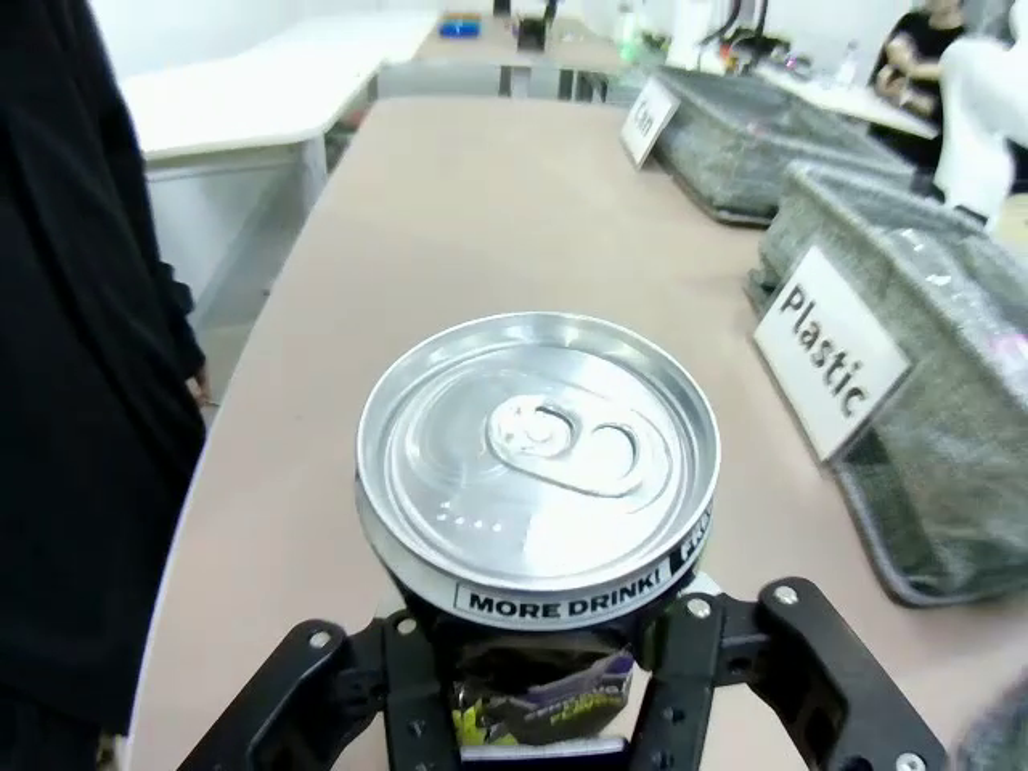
Input: From this photo, how wide is the can @ x=540, y=448 (centimetres)?
Output: Approximately 6.1 cm.
Input: Report the depth value at the can @ x=540, y=448. Measure in centimetres.
Output: Approximately 9.7 cm.
